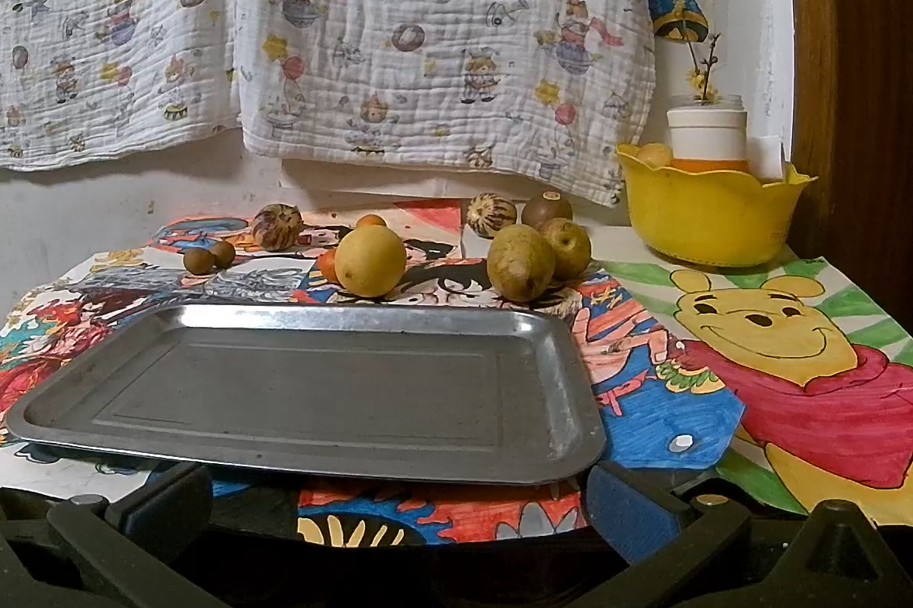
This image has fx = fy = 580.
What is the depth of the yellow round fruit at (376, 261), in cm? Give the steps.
Real size ≈ 5.6 cm
Edges: (334, 261), (406, 261)
Size in pixels = 406 - 334 = 72 px
Depth = focal length * real size / size in pixels = 580 * 5.6 / 72 = 45.1 cm
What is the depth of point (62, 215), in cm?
73.8
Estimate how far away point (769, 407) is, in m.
0.280
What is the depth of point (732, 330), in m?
0.376
